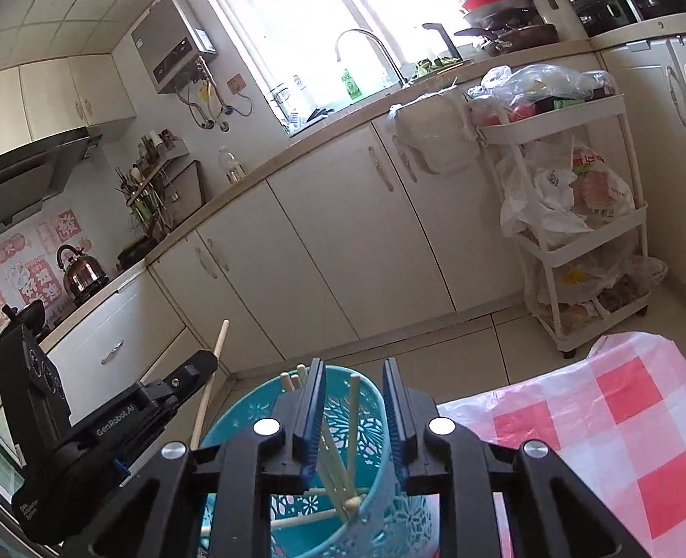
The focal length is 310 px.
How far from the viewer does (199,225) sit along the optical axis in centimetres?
104.7

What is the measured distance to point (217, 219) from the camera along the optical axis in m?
1.019

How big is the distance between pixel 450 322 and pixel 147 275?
1.282 metres

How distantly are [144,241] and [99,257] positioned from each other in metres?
0.388

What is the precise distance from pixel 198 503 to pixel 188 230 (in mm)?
1178

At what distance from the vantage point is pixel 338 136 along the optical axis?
807mm

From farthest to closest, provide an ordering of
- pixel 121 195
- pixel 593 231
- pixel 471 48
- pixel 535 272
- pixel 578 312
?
pixel 121 195 → pixel 471 48 → pixel 535 272 → pixel 578 312 → pixel 593 231

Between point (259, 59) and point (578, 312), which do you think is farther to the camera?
point (259, 59)

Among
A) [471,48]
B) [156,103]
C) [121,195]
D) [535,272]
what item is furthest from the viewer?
[121,195]

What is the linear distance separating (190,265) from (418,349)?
3.094 feet

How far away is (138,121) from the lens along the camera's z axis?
55.53 inches

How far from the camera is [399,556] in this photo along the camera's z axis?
123 mm

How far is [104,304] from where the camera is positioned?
3.110 feet

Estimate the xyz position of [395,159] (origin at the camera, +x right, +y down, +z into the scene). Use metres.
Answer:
(0.141, -0.334, 0.802)

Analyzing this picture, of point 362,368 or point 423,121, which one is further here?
point 362,368

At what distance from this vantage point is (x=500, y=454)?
68mm

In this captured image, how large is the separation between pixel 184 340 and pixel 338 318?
29.18 inches

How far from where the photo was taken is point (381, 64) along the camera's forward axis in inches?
45.51

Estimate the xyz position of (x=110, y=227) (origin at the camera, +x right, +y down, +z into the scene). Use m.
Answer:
(-1.445, -0.339, 1.492)

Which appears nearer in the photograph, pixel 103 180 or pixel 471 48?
pixel 471 48

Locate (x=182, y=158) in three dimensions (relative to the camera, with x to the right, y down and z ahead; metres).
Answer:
(-0.901, -0.683, 1.471)

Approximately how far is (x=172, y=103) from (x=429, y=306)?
5.544 ft

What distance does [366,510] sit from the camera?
95 mm
